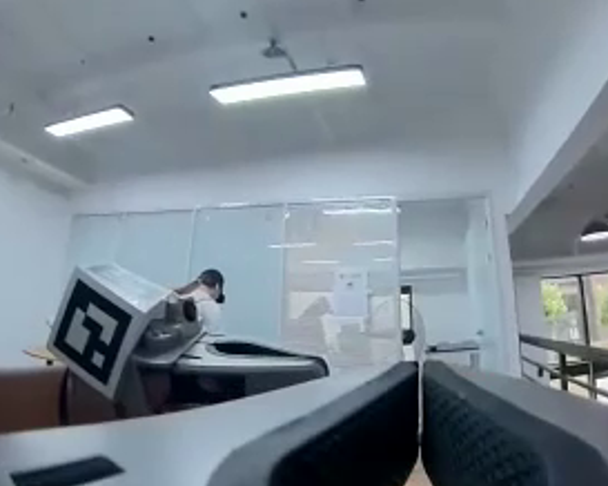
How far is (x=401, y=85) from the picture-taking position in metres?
3.09

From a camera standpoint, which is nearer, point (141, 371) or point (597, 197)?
point (141, 371)

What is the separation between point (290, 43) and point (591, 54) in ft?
8.29

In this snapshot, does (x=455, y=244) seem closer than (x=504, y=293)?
No

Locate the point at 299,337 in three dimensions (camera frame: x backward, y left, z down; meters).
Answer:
(-3.062, 0.059, 0.838)

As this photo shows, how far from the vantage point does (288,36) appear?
9.074ft

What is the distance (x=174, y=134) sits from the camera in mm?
4187

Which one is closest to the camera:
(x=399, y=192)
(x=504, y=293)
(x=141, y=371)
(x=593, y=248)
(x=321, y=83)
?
(x=141, y=371)

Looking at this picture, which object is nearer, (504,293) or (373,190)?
(504,293)

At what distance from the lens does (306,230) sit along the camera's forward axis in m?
3.27

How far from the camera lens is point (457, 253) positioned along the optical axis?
11.758ft

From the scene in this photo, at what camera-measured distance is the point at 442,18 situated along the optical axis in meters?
2.25

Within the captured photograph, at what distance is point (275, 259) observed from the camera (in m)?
3.31

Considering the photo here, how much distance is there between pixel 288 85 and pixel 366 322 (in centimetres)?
198.3

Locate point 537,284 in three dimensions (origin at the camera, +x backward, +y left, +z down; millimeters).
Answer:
(-4759, -3857, 803)

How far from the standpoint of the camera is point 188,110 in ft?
13.02

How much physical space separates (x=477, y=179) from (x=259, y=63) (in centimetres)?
237.6

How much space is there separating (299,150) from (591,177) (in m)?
4.26

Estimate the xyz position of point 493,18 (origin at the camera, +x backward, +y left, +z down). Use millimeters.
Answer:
(-2095, -1436, -1863)

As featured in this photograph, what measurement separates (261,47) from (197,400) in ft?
10.83

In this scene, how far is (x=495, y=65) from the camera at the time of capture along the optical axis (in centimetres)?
255.2

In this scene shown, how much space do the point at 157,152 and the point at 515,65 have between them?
13.416 ft

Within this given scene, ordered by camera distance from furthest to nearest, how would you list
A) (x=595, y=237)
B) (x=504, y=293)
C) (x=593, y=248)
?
1. (x=593, y=248)
2. (x=595, y=237)
3. (x=504, y=293)
